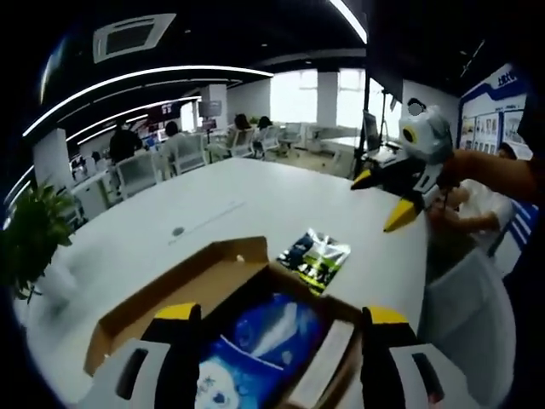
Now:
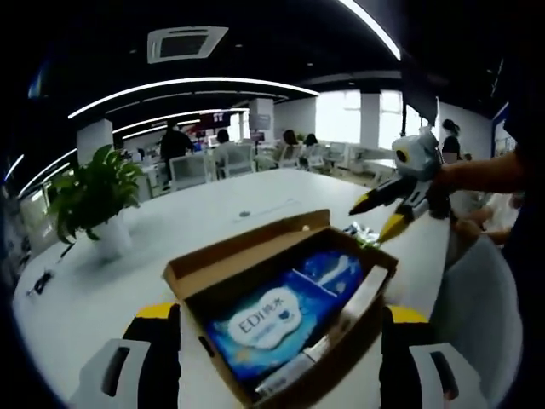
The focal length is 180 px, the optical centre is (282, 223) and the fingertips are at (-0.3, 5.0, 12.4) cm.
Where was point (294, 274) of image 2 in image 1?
[223, 344]
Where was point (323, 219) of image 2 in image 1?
[259, 251]
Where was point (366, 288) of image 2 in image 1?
[322, 362]
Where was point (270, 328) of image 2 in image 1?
out of view
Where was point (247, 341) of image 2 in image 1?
out of view
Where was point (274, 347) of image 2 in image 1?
out of view
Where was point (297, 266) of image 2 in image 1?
[227, 330]
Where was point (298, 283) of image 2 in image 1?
[230, 355]
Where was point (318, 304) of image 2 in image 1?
[258, 381]
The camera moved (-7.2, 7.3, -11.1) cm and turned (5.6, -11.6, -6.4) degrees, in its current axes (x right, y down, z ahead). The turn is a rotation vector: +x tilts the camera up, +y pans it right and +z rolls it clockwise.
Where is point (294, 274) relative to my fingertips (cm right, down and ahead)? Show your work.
Match in image 1: (223, 344)
Lens distortion: too large to triangulate
Depth ≈ 28.5 cm
Right of the camera ≈ 1.9 cm
Down from the camera ≈ 8.3 cm
From the fingertips = (right, down, depth) - fingertips = (1.9, 8.3, 28.5) - (-0.3, 5.0, 12.4) = (2.2, 3.3, 16.1) cm
Between the fingers? no
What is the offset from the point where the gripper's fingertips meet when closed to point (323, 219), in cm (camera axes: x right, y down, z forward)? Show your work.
Match in image 1: (259, 251)
Lens distortion: small
With the camera's turn undone = (259, 251) rotated by (-5.6, 11.6, 6.4) degrees = (291, 268)
Disparity in y = 268 - 219 = 49 px
Pixels from centre = 268 - 223 = 45 px
Depth = (focal length · move down - pixels from centre · move ahead) / disparity = (180 · 7.3 - 45 · (-11.1)) / 49 = (1314 - (-499.5)) / 49 = 1813.5 / 49 = 37.0 cm
Right of the camera = (x - centre x) · depth / focal length = (323 - 282) · 37.0 / 180 = 8.4 cm
Down from the camera = (y - centre y) · depth / focal length = (219 - 223) · 37.0 / 180 = -0.8 cm
From the fingertips = (right, down, depth) - fingertips = (8.4, -0.8, 37.0) - (-0.3, 5.0, 12.4) = (8.7, -5.8, 24.6) cm
Between the fingers? no
